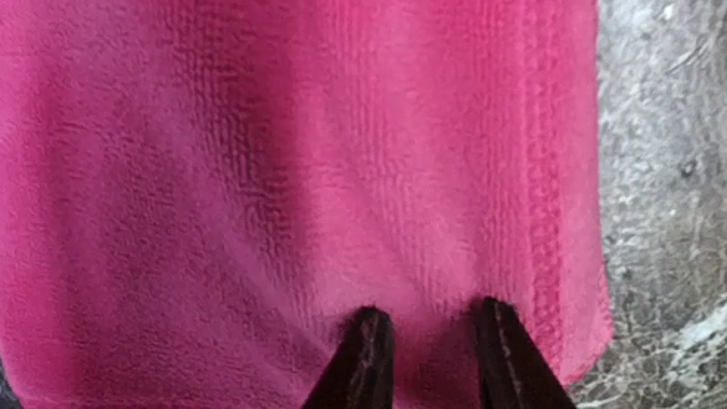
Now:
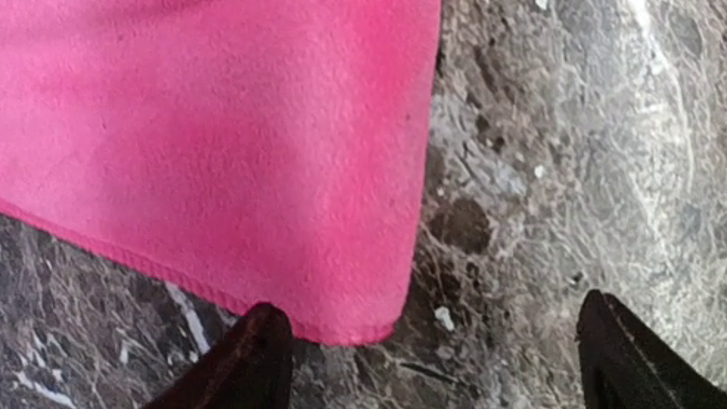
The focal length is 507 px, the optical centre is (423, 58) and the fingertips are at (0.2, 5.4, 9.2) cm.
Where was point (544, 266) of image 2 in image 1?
[655, 144]
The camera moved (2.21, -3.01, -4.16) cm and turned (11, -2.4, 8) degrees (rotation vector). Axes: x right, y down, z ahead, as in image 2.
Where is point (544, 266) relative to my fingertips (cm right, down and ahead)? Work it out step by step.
Match in image 1: (655, 144)
Lens distortion: noticeable, but triangulation still works here
With the camera's turn undone = (655, 144) rotated by (-11, 2.4, -8) degrees = (711, 214)
Shift in x = 711 - 544 = 167 px
Pixels from centre = 711 - 423 = 288 px
Depth = (focal length * move right - pixels from centre * move ahead) / shift = (507 * 2.21 - 288 * (-4.16)) / 167 = (1120.47 - (-1198.08)) / 167 = 2318.55 / 167 = 13.9 cm
Right of the camera: about 3.6 cm
Down from the camera: about 6.2 cm
Offset = (right, down, depth) - fingertips = (3.6, 6.2, 13.9) - (0.2, 5.4, 9.2) = (3.4, 0.8, 4.7) cm
Would closing now pinch that exact spot? no
